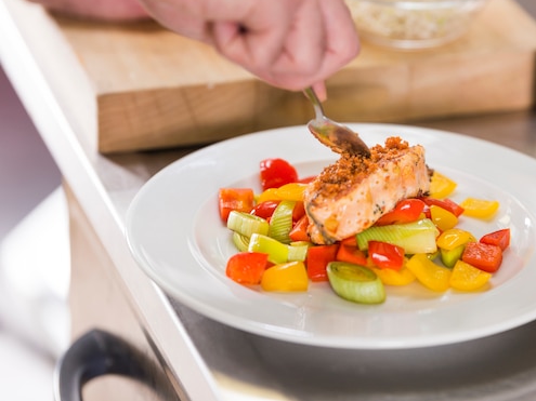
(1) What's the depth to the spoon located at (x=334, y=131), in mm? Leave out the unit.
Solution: 1061
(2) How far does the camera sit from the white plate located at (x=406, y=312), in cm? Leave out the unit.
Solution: 95.6
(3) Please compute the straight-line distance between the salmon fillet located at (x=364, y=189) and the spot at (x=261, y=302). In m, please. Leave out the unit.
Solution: 0.105
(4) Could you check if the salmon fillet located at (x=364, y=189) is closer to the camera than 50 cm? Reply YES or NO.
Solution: NO
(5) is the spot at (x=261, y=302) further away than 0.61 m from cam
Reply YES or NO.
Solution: YES
